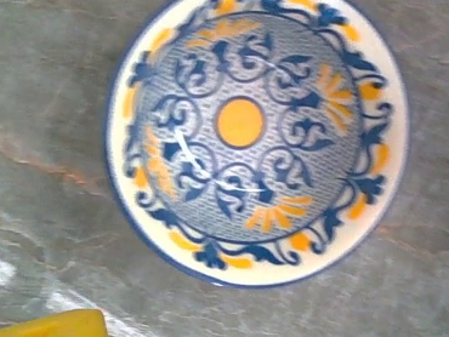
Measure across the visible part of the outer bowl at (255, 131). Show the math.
Physical size ≈ 12.0 cm
Opposite edges: (104, 129), (408, 129)
Size in the image = 408 − 104 = 304 px
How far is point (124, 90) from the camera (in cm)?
16.4
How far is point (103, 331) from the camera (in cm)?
9.5
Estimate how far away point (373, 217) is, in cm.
20.5
